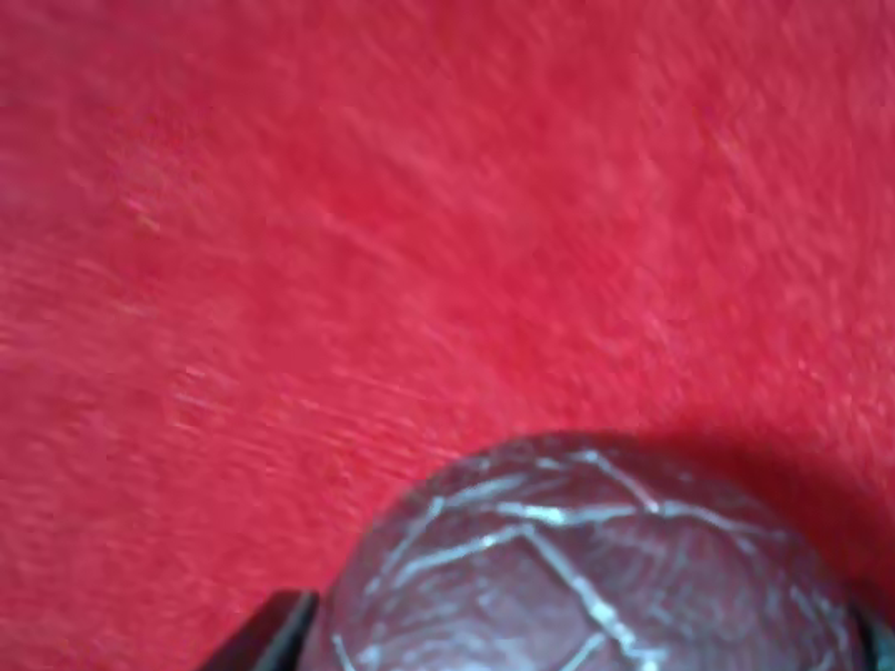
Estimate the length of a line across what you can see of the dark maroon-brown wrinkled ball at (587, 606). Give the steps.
Actual size: about 4.9 cm
Opposite edges: (301, 662), (819, 561)
Size in the image = sqrt((819 - 301)^2 + (662 - 561)^2) = 528 px
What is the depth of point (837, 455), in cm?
14.4
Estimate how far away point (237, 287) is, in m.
0.145
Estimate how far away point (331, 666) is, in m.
0.087
